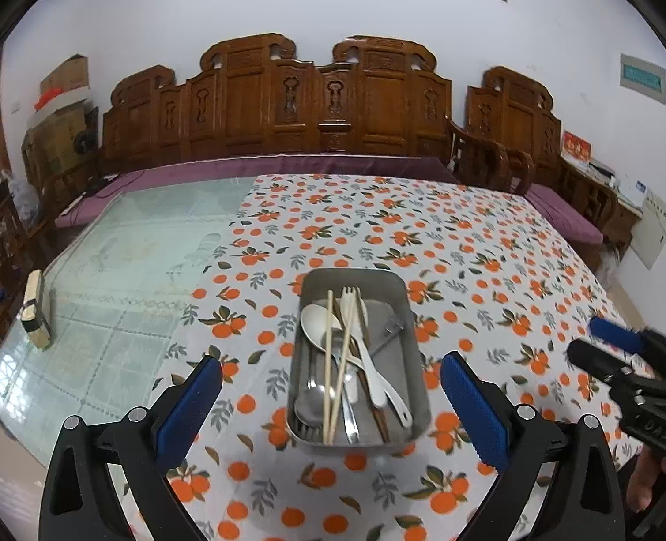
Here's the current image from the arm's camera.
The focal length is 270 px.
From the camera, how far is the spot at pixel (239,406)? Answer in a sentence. From the lens, the spot at pixel (239,406) is about 10 in away.
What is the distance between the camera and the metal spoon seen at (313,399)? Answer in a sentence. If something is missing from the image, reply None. The scene depth at the metal spoon seen at (313,399) is 10 in.
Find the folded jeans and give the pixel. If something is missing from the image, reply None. None
